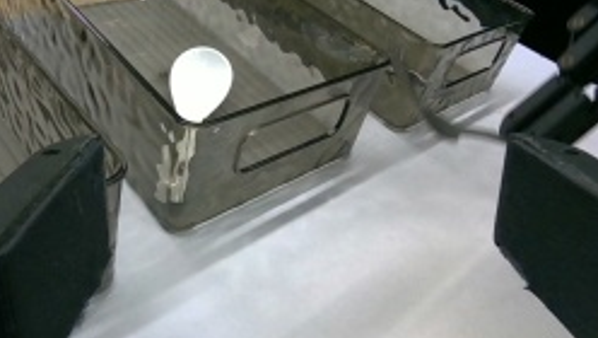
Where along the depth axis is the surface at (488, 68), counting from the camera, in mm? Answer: 441
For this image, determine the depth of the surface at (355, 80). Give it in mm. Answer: 298
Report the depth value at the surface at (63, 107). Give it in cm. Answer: 22.5
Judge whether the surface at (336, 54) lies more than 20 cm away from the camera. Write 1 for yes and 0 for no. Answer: 1
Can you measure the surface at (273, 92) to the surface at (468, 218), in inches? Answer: 6.4
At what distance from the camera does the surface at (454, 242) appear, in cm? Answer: 32.8
